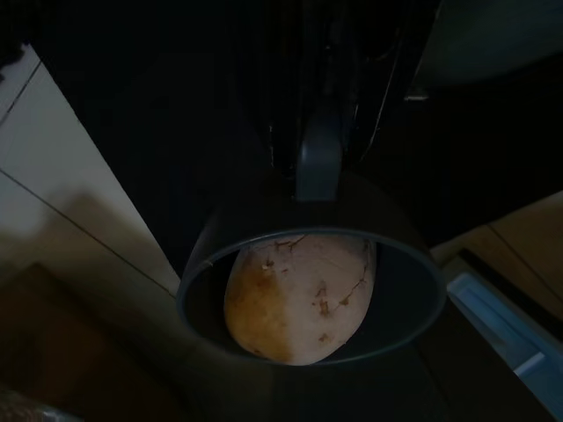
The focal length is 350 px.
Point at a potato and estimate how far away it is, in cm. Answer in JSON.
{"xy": [297, 294], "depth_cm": 11.0}
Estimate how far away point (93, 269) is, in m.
0.776
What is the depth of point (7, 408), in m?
0.445
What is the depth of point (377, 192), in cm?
10.8
